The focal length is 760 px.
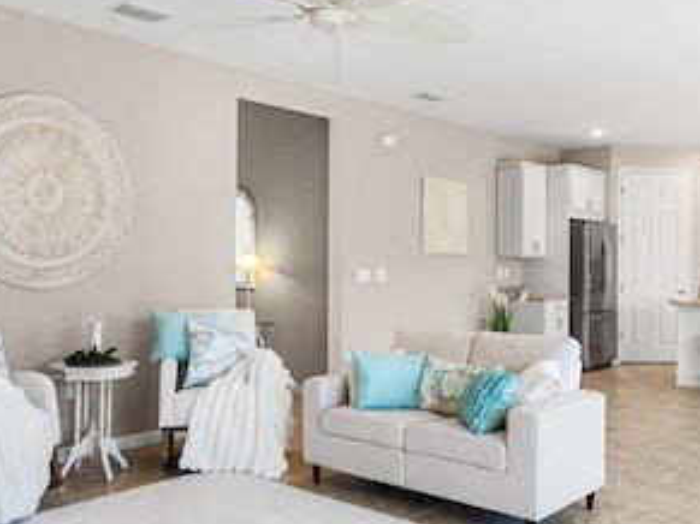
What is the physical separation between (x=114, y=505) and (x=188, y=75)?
3.02 meters

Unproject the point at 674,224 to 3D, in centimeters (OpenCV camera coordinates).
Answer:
(400, -46, 919)

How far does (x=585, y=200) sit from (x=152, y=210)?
18.3 ft

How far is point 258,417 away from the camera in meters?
4.48

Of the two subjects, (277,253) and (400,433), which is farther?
(277,253)

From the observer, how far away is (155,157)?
17.1 feet

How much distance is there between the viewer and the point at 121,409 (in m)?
5.07

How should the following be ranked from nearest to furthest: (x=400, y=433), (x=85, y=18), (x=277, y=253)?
(x=400, y=433) → (x=85, y=18) → (x=277, y=253)

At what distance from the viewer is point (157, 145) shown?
523 centimetres

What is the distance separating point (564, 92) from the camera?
6.41 meters

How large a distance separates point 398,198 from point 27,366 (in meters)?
3.75

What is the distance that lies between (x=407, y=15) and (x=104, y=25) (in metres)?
2.55

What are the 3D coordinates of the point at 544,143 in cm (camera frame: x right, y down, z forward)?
(239, -146, 919)

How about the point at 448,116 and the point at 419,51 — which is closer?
the point at 419,51

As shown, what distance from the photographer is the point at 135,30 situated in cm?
487

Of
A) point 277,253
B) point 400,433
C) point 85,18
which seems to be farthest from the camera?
point 277,253

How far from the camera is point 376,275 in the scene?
6956mm

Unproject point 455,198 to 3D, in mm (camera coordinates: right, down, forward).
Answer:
(1109, -664, 7848)

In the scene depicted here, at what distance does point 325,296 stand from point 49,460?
358cm

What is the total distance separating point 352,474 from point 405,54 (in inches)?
115

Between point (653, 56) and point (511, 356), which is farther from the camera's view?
point (653, 56)

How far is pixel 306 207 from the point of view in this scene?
23.6 feet

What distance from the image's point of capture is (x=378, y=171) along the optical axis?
698 cm
